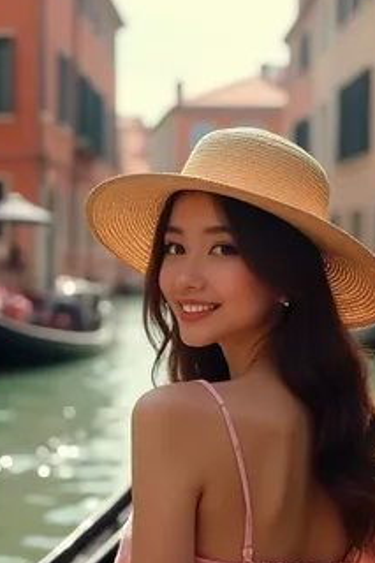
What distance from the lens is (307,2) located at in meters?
31.2

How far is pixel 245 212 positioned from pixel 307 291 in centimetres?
11

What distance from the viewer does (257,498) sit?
4.54ft

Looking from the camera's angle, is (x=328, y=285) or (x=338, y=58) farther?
(x=338, y=58)

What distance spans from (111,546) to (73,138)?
75.5 feet

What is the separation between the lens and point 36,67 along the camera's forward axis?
22.0 meters

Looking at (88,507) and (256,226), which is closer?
(256,226)

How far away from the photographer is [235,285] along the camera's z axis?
1.48 metres

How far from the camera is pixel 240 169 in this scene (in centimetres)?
146

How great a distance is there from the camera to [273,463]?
1391 millimetres

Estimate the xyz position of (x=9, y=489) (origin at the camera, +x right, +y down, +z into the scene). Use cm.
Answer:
(-86, 101, 665)

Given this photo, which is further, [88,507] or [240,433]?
[88,507]

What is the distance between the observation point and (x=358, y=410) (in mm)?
1467

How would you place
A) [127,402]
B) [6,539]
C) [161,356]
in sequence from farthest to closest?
[127,402], [6,539], [161,356]

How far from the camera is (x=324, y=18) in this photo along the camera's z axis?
28717 millimetres

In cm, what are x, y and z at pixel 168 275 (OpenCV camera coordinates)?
(-2, -1, 151)

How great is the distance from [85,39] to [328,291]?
25882 millimetres

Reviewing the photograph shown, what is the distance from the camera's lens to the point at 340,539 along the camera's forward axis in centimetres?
149

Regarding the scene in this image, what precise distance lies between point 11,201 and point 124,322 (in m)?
6.84

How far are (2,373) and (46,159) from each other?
9.90m

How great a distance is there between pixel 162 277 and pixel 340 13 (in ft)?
84.8

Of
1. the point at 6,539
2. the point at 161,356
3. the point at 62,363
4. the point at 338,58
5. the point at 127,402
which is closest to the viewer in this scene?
the point at 161,356

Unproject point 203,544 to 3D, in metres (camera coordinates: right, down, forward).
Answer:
(0.02, 0.27, 1.39)
